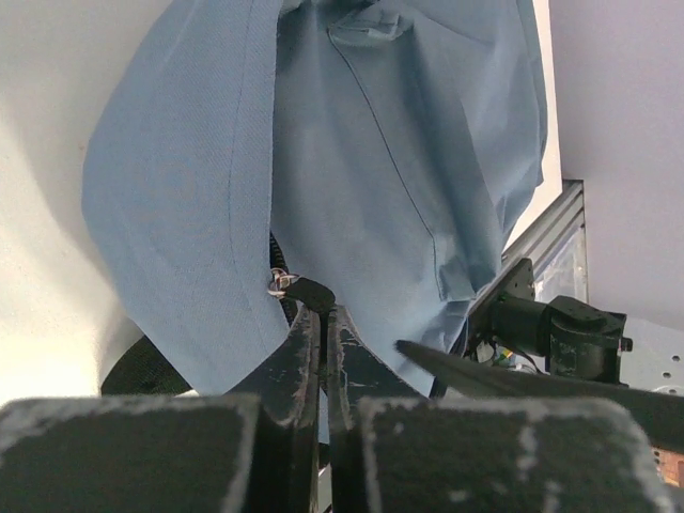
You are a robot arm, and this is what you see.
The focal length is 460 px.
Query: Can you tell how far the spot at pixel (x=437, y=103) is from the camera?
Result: approximately 310 millimeters
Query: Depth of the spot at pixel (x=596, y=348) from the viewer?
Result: approximately 454 millimeters
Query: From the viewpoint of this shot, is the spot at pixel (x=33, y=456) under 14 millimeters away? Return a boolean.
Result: false
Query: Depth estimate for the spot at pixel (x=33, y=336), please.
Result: approximately 227 millimeters
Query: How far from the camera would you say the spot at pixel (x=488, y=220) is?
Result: approximately 345 millimeters
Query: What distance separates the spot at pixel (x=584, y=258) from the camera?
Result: approximately 777 millimeters
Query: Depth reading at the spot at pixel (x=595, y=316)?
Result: approximately 477 millimeters
